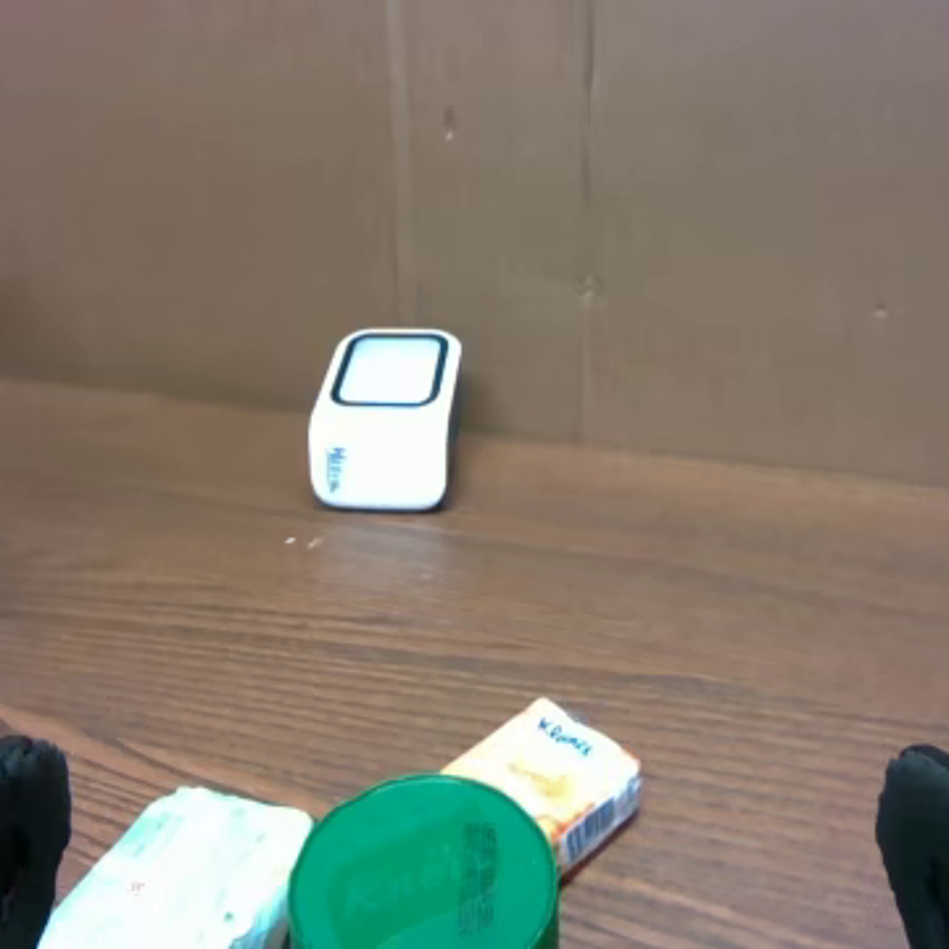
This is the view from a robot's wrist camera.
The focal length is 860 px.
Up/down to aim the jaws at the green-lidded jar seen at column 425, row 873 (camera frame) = Down
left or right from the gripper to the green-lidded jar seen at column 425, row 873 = Left
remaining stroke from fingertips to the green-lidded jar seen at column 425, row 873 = 7.5 centimetres
